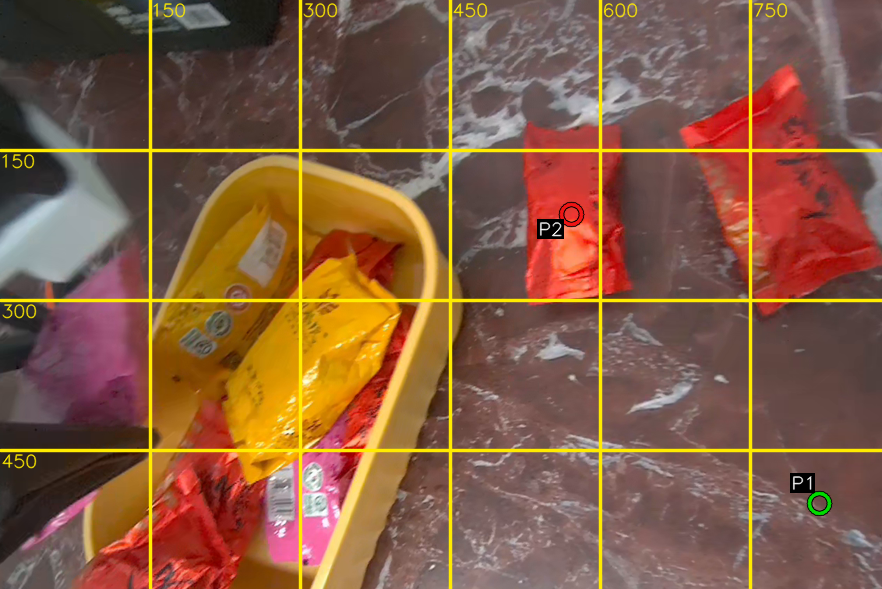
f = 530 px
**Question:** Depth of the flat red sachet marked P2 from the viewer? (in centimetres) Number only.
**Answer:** 27.1

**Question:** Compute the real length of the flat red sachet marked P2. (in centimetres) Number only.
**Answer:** 9.2

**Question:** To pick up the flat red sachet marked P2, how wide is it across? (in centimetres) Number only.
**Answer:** 4.7

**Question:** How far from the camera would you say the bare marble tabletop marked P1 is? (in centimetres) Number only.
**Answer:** 24.2

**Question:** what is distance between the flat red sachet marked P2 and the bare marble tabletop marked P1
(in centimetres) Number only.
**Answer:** 17.4

